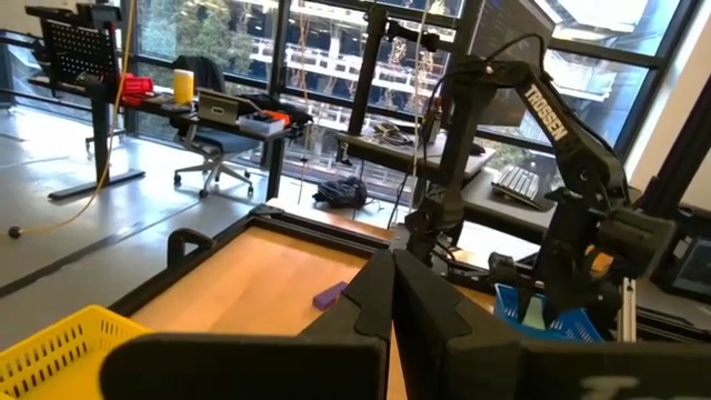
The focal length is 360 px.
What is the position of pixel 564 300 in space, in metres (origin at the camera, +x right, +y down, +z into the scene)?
(0.296, 0.139, 0.512)

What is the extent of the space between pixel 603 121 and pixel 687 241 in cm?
122.5

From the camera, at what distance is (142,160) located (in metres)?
3.438

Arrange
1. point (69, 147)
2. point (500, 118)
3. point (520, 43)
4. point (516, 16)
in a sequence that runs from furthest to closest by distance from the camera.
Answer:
point (69, 147), point (500, 118), point (520, 43), point (516, 16)

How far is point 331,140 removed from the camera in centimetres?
360.2

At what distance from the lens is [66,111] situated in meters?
3.662

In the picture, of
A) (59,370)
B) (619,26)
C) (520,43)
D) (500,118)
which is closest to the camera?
(59,370)

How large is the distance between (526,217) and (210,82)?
2740 mm

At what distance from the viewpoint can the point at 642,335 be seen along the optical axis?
694 millimetres

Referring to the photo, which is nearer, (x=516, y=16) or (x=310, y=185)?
(x=516, y=16)

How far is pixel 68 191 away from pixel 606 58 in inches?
176.38

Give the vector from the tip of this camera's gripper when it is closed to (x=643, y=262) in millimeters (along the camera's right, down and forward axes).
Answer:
(351, 56, 341)

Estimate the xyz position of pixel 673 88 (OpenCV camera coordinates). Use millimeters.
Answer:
(2466, -902, 2784)

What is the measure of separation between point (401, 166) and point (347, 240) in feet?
1.479

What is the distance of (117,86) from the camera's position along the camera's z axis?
2084 mm

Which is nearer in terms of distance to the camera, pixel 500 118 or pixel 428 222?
pixel 428 222

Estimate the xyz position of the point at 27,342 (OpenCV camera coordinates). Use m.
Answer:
(-0.331, 0.139, 0.355)

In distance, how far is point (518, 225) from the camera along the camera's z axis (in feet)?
3.392

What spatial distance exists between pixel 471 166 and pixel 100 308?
1.110 meters

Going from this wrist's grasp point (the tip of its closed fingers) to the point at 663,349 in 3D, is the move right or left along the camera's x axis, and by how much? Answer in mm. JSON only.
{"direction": "right", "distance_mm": 20}

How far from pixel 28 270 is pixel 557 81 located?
4.070 m

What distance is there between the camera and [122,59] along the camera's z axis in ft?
7.194

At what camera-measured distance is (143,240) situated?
2.245m

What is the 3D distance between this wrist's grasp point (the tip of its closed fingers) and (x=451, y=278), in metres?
0.684

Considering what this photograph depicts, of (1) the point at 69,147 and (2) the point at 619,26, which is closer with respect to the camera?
(2) the point at 619,26

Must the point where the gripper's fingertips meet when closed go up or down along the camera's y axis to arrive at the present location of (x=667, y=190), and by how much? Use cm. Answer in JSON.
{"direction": "up", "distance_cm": 4.1}

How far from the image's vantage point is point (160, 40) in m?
3.606
